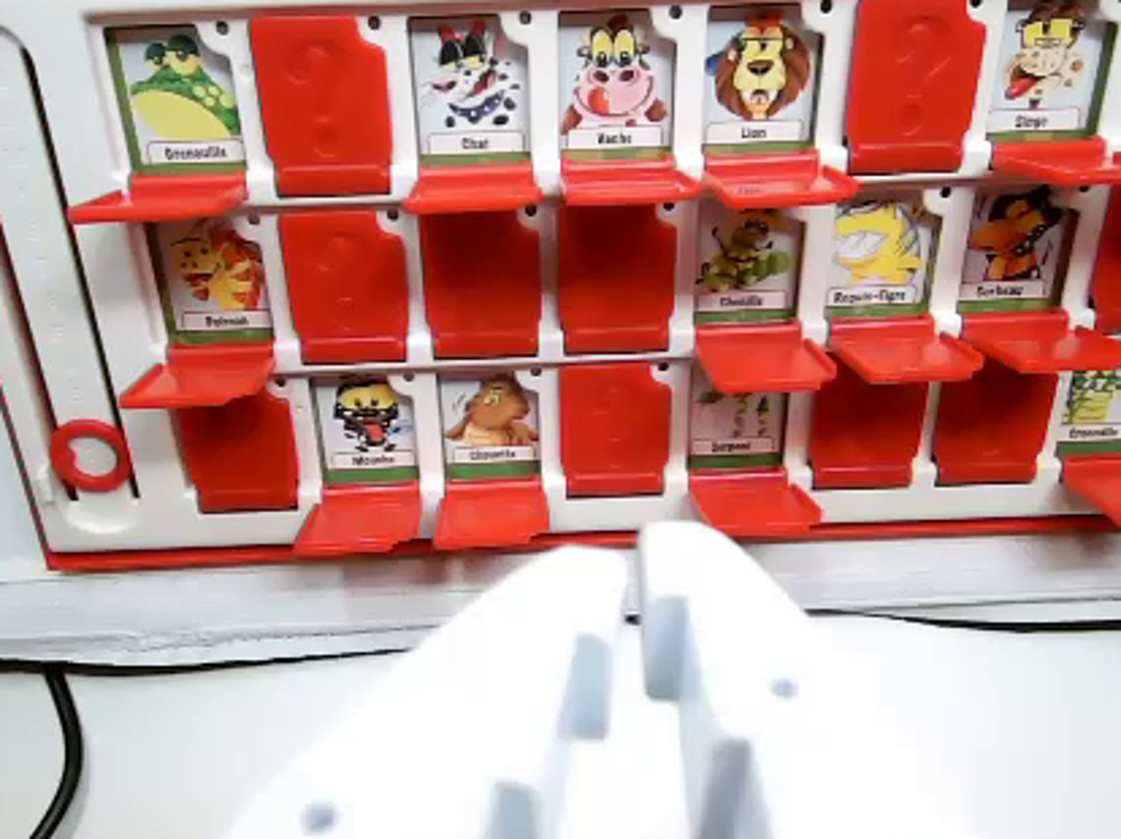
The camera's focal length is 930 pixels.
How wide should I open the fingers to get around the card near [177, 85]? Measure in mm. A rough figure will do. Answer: roughly 26 mm
